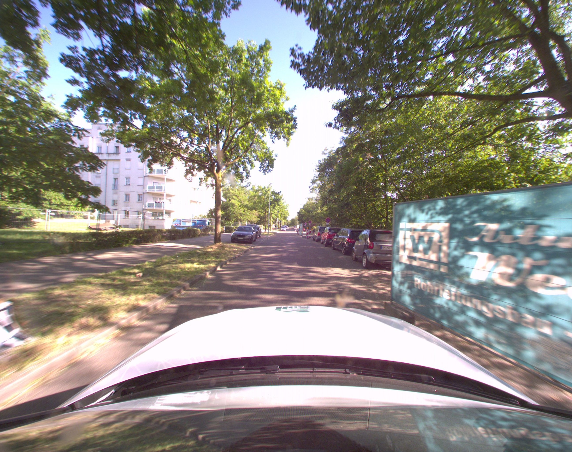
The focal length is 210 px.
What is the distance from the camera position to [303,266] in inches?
322

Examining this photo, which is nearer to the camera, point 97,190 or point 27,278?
point 27,278

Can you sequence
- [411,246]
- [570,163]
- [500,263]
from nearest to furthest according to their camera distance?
[500,263], [411,246], [570,163]

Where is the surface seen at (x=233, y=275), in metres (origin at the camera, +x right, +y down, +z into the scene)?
(-1.77, 1.58, 6.74)

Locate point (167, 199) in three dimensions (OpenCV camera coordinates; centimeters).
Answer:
(-2167, -436, 3794)

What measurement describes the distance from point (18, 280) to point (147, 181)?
36.0 metres

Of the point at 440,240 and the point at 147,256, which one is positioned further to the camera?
the point at 147,256

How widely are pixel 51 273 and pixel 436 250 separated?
9.08 m

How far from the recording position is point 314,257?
10561mm

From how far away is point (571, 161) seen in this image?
1076cm

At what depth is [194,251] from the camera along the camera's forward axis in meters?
10.6

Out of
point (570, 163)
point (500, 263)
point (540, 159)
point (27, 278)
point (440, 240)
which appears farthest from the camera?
point (570, 163)

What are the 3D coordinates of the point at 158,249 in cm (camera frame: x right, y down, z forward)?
(-704, 132, 1146)

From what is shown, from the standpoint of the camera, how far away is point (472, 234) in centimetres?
268

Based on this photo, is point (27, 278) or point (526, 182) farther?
point (526, 182)

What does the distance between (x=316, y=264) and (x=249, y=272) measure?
2858 mm

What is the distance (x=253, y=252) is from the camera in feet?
41.1

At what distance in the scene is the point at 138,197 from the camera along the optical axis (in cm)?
3602

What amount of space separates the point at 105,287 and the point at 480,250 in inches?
274

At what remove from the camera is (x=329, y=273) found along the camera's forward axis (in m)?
7.06

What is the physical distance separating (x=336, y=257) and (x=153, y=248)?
9977 mm

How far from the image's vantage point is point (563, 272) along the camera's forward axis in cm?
193

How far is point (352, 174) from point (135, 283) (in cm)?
1264
